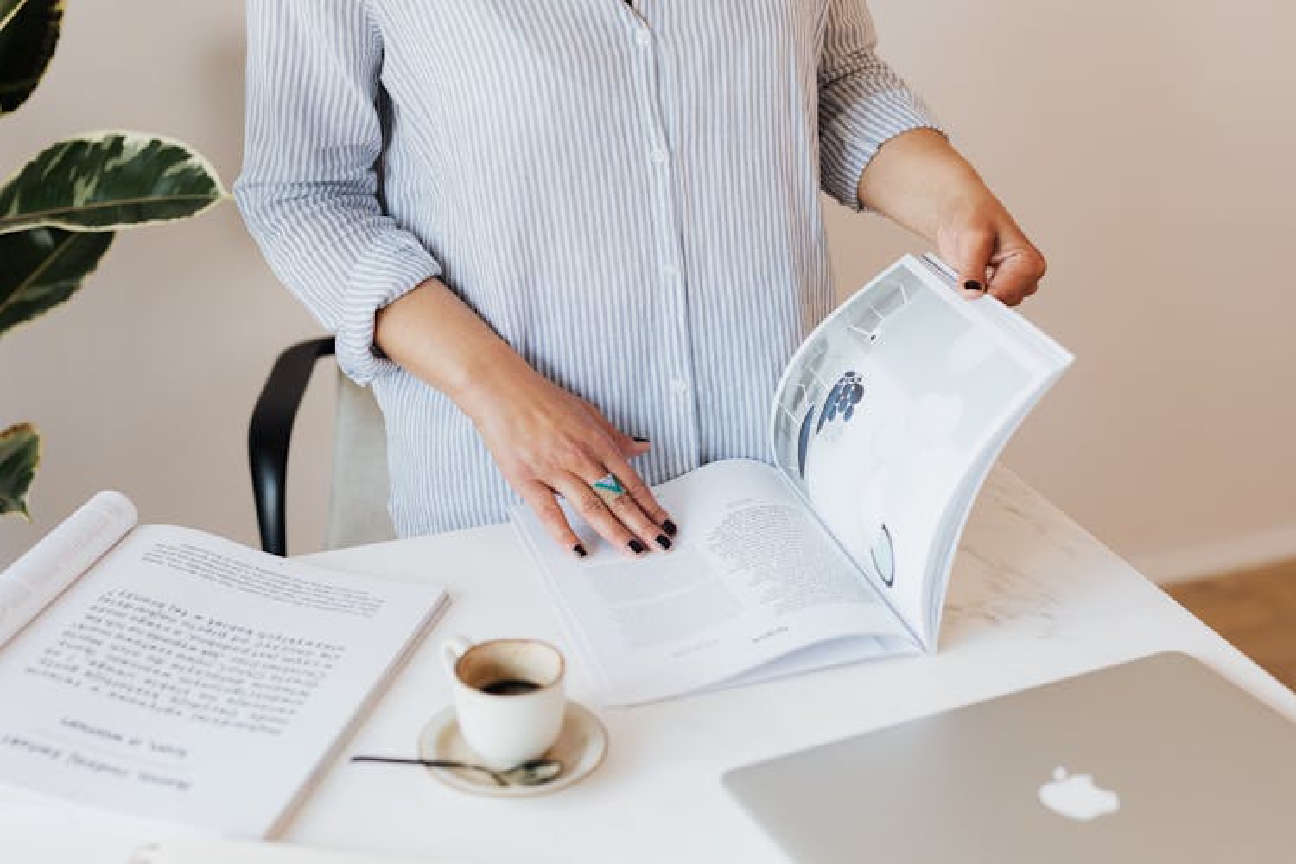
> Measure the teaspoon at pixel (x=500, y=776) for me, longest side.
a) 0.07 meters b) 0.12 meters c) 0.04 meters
b
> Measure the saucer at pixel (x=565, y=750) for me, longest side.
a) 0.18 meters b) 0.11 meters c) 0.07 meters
b
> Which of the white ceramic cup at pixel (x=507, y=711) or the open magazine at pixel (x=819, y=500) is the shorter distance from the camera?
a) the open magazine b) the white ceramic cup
b
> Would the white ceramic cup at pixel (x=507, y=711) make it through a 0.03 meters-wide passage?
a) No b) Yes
a
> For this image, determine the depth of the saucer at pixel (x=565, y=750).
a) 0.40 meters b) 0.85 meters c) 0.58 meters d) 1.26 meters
d
